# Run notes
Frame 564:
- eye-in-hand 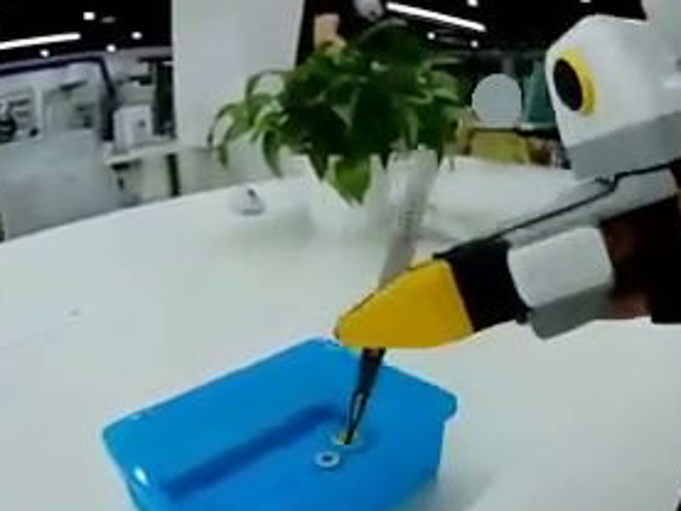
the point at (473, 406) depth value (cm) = 35.9
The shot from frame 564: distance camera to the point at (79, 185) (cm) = 157.9
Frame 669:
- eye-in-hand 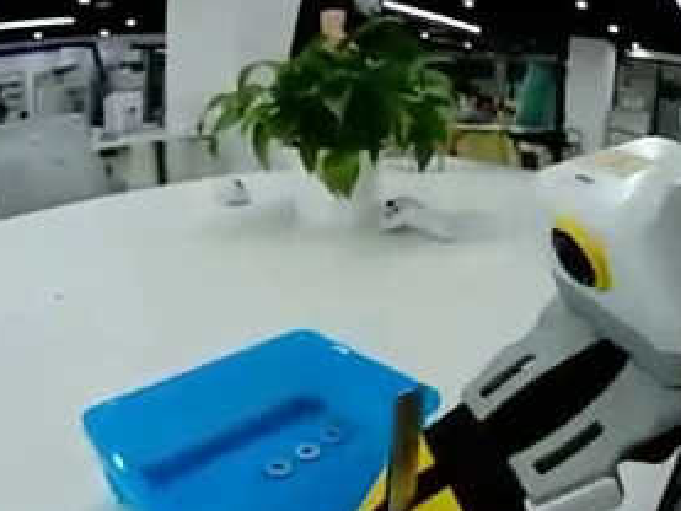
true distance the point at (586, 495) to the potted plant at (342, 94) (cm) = 63.2
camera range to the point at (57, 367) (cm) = 38.8
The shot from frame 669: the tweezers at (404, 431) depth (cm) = 16.4
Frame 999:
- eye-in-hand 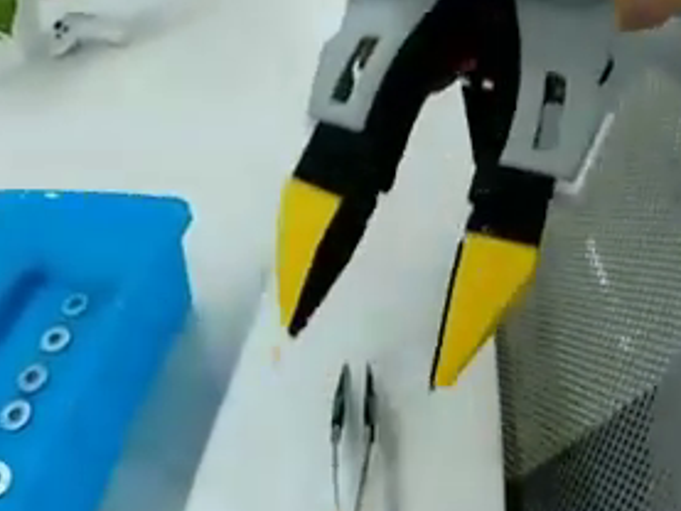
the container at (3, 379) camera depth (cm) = 19.2
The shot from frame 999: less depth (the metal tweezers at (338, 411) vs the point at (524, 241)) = point at (524, 241)
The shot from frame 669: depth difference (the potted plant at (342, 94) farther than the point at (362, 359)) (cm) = 37.2
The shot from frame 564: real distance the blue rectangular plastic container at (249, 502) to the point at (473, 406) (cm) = 17.9
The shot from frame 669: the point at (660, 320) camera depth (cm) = 12.8
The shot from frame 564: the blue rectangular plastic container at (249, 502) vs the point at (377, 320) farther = blue rectangular plastic container at (249, 502)
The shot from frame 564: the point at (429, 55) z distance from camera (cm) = 75.8
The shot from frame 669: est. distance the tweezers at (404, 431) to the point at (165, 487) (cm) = 17.0
